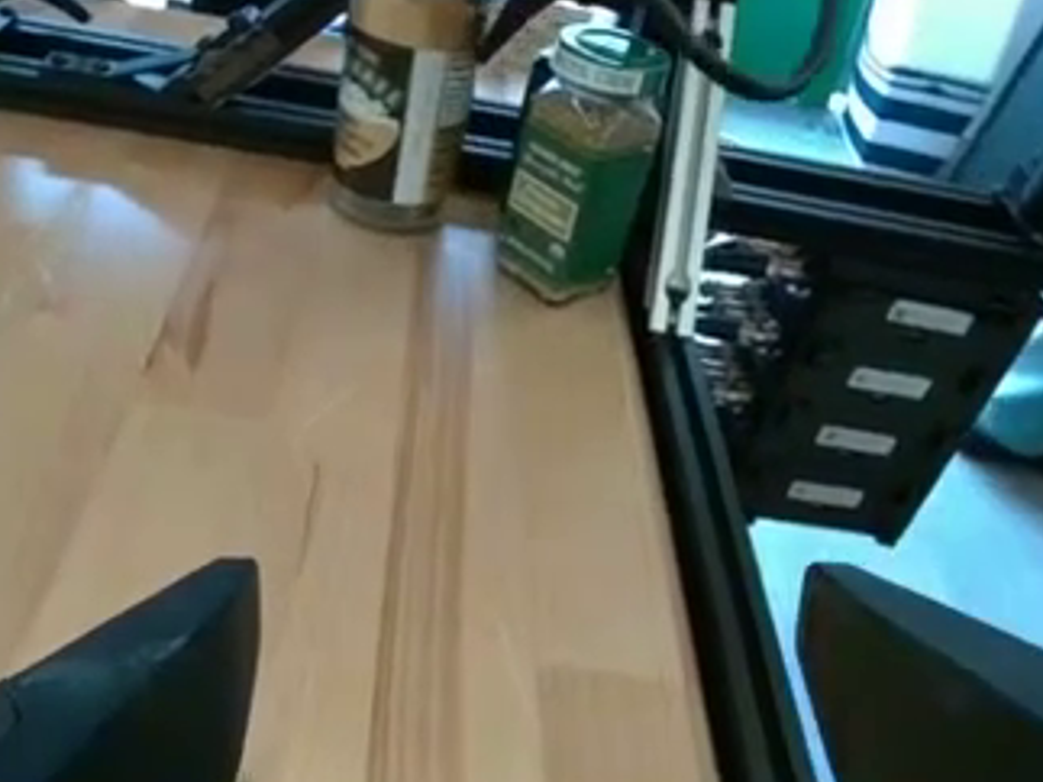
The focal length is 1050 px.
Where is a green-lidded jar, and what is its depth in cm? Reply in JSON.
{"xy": [582, 153], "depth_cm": 41.8}
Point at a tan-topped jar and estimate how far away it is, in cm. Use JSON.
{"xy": [414, 82], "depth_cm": 43.3}
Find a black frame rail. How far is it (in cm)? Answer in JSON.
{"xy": [715, 492], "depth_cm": 37.4}
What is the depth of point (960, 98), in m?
2.848
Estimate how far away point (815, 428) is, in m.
0.594
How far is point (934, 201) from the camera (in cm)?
56.1
